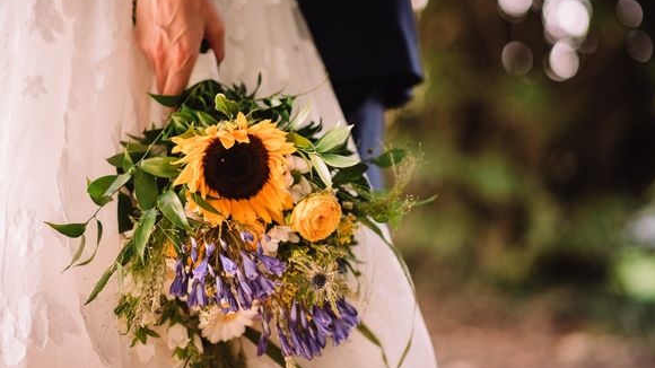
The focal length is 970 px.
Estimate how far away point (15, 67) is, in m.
0.999
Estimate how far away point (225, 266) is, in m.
0.914
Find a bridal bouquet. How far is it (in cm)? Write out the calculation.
Location: (239, 229)
Endpoints: (87, 189), (405, 270)
Span in the image = √((405 - 87)² + (270 - 189)²) = 328 px
Real span ≈ 32.6 cm
Depth = focal length × real span / span in the image = 970 × 32.6 / 328 = 96.4 cm
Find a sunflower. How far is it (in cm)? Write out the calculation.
Location: (237, 171)
Endpoints: (173, 138), (291, 201)
Span in the image = √((291 - 173)² + (201 - 138)²) = 134 px
Real span ≈ 13.1 cm
Depth = focal length × real span / span in the image = 970 × 13.1 / 134 = 94.8 cm
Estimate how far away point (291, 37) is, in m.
1.188
